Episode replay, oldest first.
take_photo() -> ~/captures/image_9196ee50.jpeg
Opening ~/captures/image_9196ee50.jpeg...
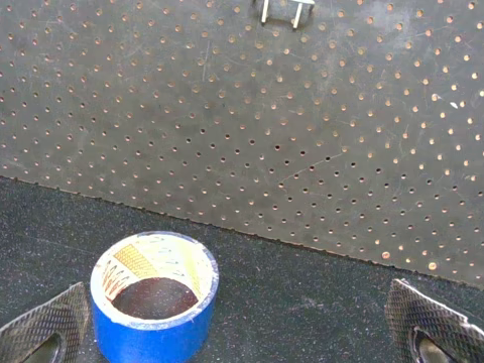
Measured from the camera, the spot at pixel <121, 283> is 0.261m away.
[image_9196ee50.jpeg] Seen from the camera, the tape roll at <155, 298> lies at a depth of 0.275m.
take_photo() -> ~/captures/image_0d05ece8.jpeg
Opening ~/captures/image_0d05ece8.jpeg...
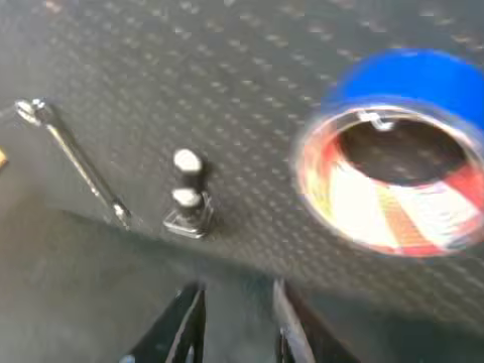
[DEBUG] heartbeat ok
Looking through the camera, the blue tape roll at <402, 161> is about 0.194m away.
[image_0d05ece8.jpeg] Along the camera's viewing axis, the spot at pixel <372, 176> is 0.208m out.
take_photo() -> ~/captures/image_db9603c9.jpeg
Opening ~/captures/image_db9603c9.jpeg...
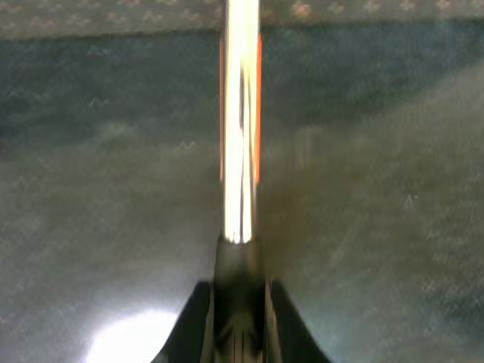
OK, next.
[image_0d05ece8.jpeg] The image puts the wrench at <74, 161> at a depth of 0.435m.
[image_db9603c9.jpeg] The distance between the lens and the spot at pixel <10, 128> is 0.180m.
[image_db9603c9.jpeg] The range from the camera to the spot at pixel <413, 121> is 0.173m.
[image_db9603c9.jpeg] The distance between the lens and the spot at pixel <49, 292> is 0.163m.
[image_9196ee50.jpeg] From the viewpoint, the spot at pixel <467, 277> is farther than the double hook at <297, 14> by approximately 0.078m.
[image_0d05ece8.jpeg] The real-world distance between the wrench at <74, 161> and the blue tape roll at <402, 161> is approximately 0.399m.
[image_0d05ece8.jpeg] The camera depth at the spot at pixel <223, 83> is 0.232m.
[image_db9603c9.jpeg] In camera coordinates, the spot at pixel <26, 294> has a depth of 0.163m.
